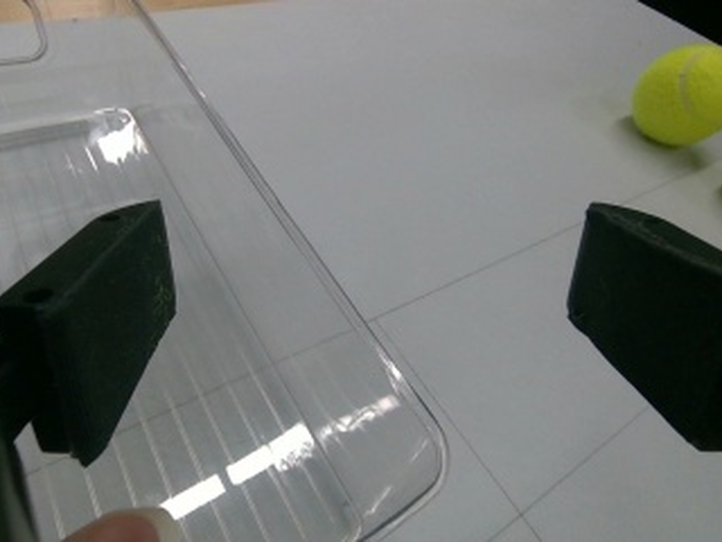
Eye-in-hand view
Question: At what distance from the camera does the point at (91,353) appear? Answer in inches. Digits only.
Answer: 2.8

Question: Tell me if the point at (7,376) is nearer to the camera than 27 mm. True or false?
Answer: false

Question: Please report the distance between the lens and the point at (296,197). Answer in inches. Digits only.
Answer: 10.0

